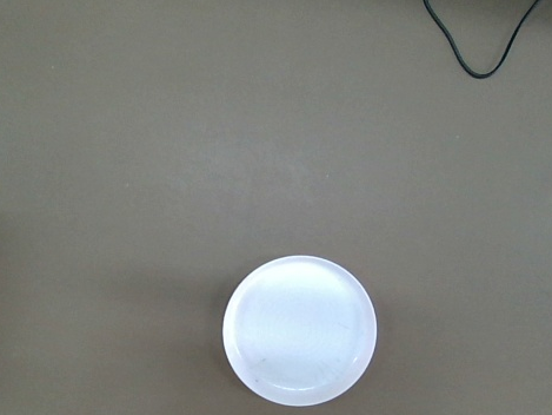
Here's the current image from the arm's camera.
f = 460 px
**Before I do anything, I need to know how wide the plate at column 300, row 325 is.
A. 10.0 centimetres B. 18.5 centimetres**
B.

